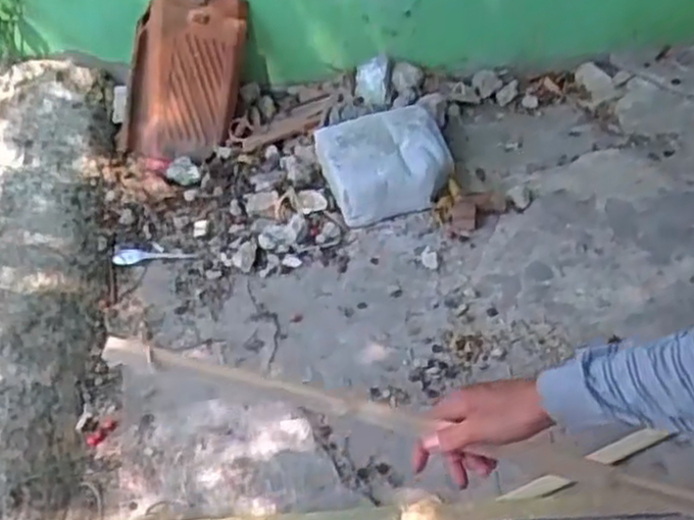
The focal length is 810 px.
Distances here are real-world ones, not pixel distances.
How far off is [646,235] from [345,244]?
0.532m

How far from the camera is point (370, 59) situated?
1.762 meters

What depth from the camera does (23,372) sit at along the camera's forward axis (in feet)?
3.987

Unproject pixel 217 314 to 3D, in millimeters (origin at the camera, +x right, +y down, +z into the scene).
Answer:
(-219, 93, 1378)

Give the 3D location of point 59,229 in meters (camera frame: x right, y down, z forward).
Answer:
(-0.511, -0.054, 1.448)

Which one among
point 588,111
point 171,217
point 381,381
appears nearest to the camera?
point 381,381

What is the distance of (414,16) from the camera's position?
67.36 inches

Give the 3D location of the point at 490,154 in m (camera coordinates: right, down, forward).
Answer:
(0.288, -0.212, 1.625)

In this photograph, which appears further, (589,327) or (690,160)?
(690,160)

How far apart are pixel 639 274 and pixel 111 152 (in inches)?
41.01

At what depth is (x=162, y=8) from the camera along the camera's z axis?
1.601 m

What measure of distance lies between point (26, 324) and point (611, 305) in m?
0.936

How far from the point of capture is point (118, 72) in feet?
5.859

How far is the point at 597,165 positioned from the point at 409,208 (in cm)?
38.6

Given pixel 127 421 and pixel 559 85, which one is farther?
pixel 559 85

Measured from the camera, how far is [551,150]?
1625mm

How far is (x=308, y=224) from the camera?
4.917 ft

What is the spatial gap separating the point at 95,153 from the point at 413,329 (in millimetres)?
760

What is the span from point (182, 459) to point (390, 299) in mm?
431

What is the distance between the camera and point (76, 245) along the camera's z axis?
4.723 ft

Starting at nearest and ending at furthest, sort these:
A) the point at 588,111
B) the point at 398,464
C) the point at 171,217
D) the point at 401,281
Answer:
the point at 398,464 < the point at 401,281 < the point at 171,217 < the point at 588,111

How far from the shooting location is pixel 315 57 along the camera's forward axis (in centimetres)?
174.3

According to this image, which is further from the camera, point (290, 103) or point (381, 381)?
point (290, 103)
